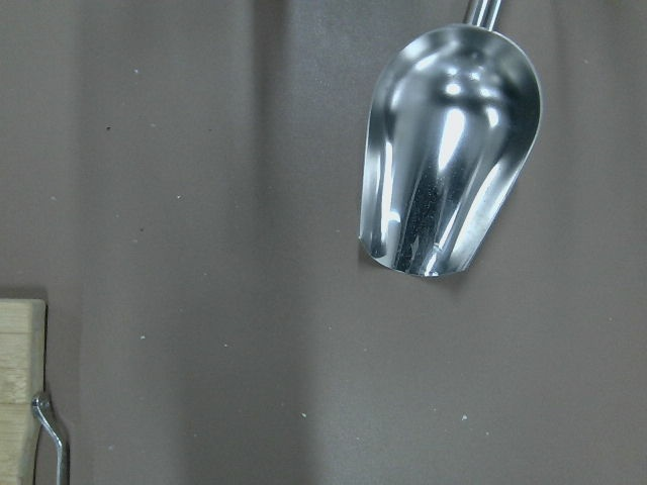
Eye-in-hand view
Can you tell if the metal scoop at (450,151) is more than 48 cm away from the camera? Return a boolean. false
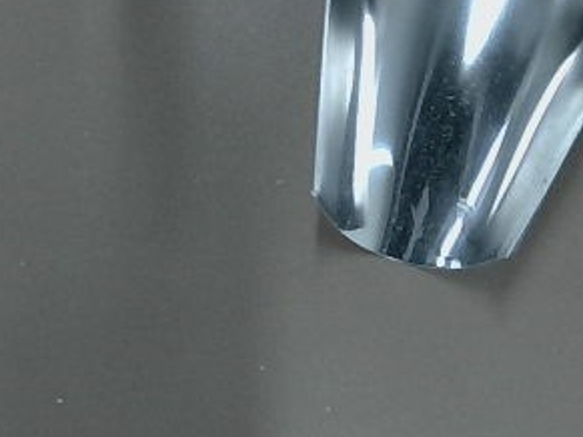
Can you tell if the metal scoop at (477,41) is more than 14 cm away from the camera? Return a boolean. true
